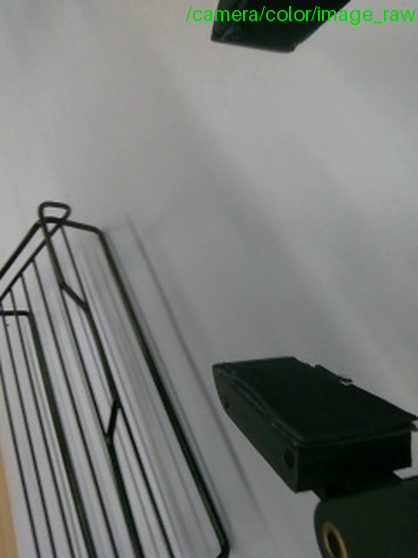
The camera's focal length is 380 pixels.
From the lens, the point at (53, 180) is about 0.310 m away.
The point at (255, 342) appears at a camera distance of 0.186 m.
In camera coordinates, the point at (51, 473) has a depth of 0.282 m.
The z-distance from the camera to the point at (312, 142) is 0.170 m.
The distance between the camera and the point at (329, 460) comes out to 0.064 m.
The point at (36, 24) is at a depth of 0.352 m.
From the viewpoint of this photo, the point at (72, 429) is 0.271 m away.
